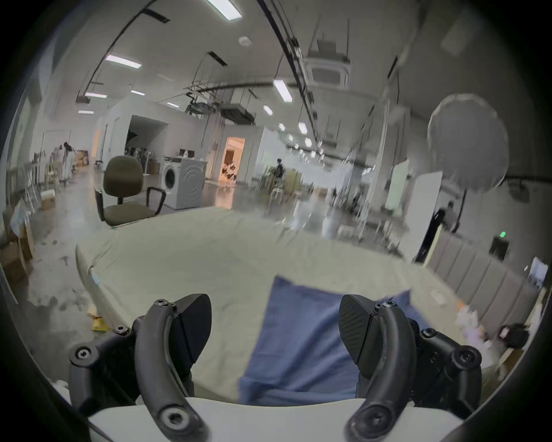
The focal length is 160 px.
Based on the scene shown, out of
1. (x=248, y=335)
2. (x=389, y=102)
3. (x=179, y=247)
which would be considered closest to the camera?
(x=248, y=335)

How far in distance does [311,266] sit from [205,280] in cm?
46.2

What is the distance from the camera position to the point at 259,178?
23.587 ft

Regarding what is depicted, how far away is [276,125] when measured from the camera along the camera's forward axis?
23.899 ft

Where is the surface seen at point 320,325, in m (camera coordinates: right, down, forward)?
(0.119, 0.278, 0.375)

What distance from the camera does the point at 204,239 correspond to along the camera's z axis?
2.405 feet

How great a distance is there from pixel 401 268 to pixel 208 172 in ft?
26.67

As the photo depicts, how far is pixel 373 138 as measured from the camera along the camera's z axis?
6.09 metres

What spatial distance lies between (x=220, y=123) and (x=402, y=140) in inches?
320.34

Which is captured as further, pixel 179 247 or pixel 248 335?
pixel 179 247

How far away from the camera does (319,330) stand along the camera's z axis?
1.169ft

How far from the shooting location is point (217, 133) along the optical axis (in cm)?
700.2

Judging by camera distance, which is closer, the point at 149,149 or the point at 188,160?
the point at 188,160

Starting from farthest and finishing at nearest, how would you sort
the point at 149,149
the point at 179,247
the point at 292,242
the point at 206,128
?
the point at 206,128 > the point at 149,149 > the point at 292,242 > the point at 179,247

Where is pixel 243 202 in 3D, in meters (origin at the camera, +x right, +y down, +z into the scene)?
(-0.884, -0.514, 4.357)

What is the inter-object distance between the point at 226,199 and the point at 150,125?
556.6cm

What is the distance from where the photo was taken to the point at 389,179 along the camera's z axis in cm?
505.8

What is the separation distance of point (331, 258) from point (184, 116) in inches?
326.26

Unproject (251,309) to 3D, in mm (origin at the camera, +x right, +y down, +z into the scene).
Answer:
(-67, 240, 405)

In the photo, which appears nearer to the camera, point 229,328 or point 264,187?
point 229,328

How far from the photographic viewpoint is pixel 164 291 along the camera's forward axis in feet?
1.18

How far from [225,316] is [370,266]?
2.828 ft

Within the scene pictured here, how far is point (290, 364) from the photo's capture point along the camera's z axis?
254 mm
